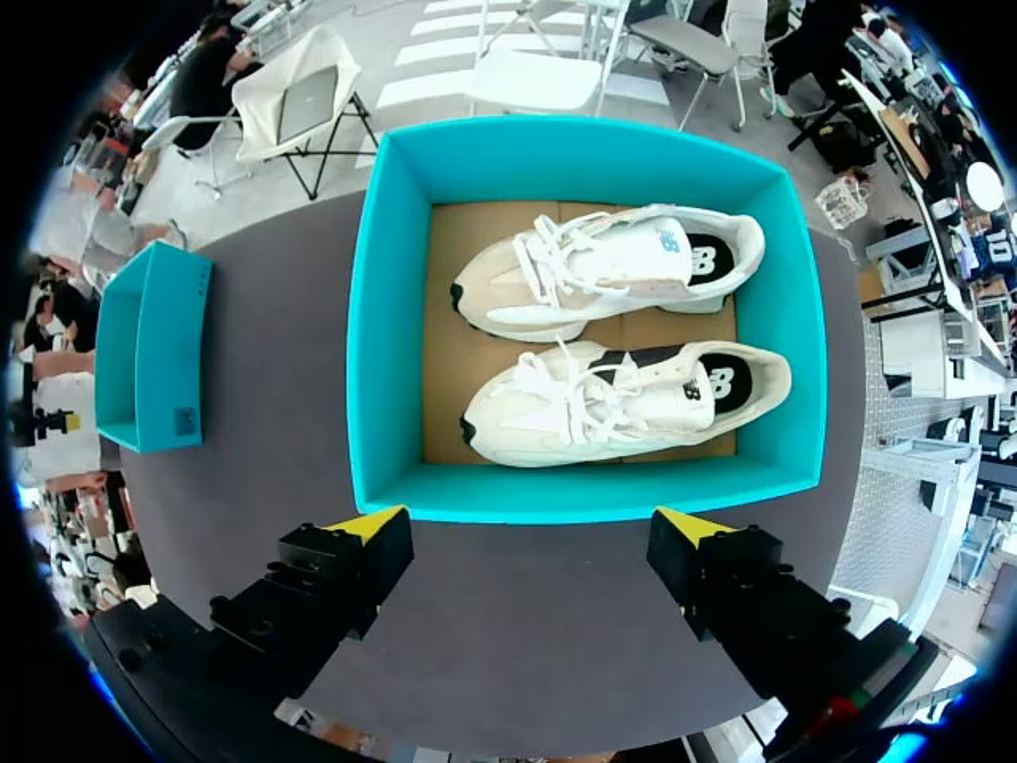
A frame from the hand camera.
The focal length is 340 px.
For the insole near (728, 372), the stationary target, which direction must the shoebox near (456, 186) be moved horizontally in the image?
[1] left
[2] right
2
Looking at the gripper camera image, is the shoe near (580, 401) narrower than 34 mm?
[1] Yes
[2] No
2
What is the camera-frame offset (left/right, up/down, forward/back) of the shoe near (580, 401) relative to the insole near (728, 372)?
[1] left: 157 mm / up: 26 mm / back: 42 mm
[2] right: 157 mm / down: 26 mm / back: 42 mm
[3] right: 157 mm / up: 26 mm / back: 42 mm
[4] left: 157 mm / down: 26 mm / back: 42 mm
4
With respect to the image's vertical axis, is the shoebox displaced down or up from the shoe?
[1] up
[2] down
1
